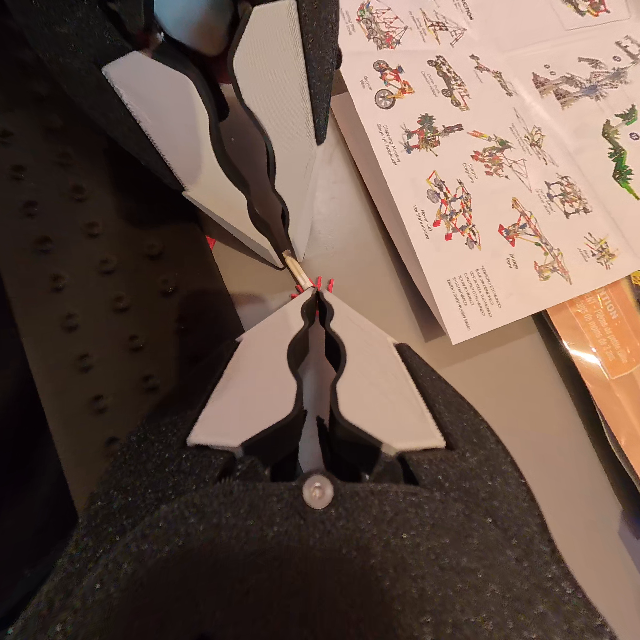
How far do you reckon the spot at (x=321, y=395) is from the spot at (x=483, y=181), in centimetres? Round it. 16 cm
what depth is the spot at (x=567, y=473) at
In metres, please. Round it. 0.16 m
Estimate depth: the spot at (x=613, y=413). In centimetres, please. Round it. 16 cm
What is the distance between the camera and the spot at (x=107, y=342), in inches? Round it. 5 in
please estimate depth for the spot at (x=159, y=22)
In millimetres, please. 93 mm
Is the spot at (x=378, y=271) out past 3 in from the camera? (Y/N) Y
